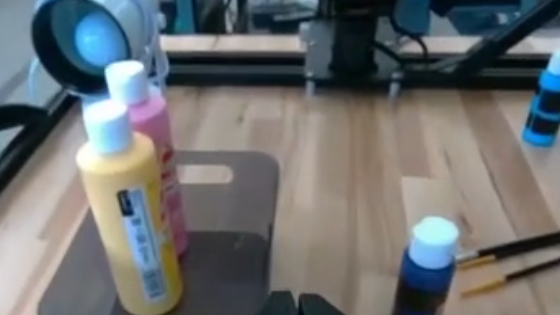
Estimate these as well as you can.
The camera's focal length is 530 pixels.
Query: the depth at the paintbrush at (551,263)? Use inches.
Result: 17.0 in
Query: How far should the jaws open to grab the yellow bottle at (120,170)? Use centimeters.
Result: 4.5 cm
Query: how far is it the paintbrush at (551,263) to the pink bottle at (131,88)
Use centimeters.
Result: 36.0 cm
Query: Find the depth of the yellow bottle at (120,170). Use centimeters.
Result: 32.4 cm
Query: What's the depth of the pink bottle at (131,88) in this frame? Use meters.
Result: 0.366 m
